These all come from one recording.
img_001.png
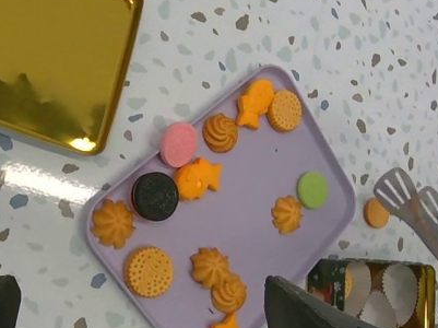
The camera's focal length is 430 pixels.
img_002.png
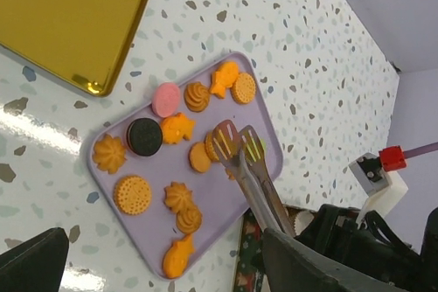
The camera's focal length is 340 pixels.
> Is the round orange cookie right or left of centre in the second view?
Left
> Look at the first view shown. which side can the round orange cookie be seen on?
Left
